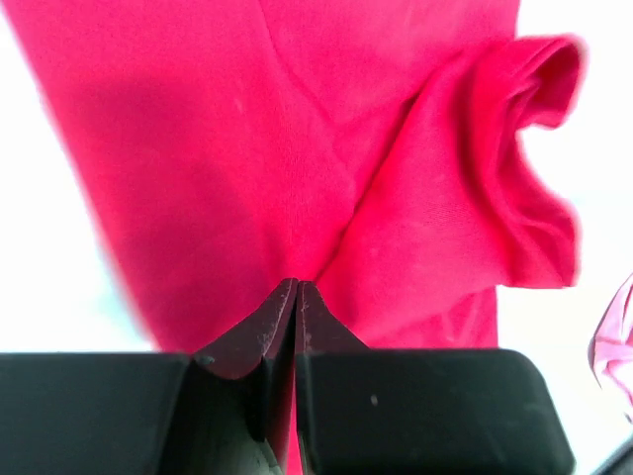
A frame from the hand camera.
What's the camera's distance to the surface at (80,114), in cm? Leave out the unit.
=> 12.5
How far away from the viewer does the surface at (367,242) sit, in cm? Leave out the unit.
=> 17.0
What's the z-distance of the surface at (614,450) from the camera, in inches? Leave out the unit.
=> 17.4
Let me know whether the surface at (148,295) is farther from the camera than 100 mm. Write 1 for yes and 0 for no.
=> 1
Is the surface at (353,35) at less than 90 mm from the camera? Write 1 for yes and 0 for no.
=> 0
